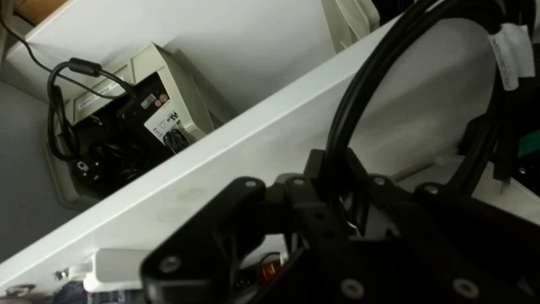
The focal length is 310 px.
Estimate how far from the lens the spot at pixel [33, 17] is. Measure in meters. 0.472 m.
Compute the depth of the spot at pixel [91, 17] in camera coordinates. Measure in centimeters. 39.6 cm.
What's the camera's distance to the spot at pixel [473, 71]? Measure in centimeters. 20.9 cm.
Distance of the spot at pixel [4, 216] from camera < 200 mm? No.
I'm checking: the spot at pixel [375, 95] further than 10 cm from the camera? Yes.
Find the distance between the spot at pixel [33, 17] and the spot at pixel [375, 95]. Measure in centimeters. 53.6 cm.
